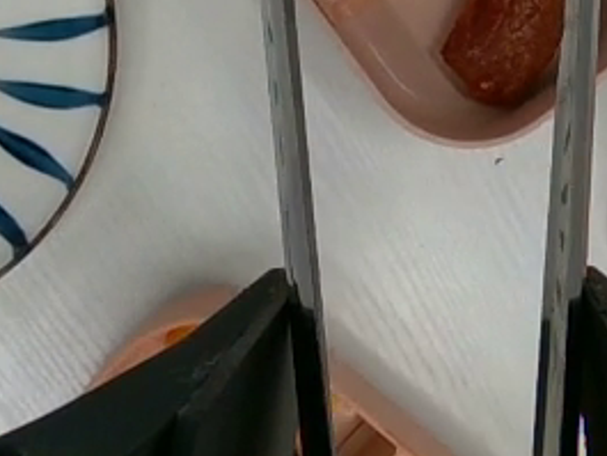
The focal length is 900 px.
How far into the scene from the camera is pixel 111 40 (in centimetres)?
30.7

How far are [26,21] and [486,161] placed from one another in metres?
0.17

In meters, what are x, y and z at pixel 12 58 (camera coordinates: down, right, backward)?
(-0.058, -0.098, -0.318)

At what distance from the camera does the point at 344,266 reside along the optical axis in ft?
1.10

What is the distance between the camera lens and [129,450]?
0.08 meters

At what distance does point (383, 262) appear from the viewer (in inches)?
13.23

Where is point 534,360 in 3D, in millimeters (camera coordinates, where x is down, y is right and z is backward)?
(52, 90, -342)

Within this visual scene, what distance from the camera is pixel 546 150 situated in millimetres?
326

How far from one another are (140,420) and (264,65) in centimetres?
24.5

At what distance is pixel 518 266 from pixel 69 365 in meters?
0.17

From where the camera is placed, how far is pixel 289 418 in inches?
5.40

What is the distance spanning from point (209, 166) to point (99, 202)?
0.136 feet

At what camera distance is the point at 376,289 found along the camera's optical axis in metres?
0.34

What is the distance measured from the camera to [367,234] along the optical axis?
13.15 inches

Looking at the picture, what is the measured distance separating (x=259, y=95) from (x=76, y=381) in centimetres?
12.6

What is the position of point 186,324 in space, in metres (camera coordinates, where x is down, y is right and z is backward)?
(0.032, -0.039, -0.315)

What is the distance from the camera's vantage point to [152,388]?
0.323ft

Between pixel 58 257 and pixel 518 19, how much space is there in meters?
0.18
